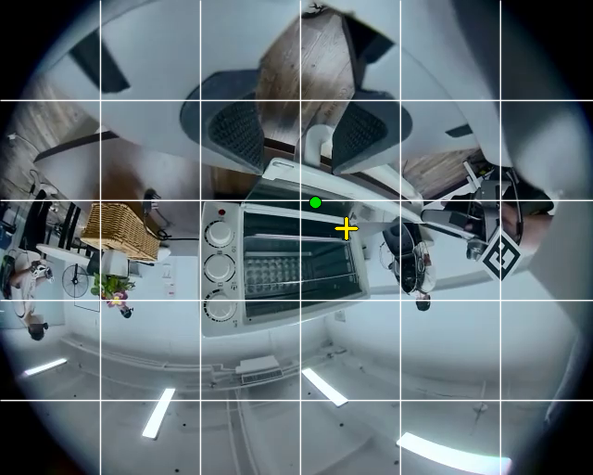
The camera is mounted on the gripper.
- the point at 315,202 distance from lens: 0.285 meters
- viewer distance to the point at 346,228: 0.421 meters
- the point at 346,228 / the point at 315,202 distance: 0.185 meters
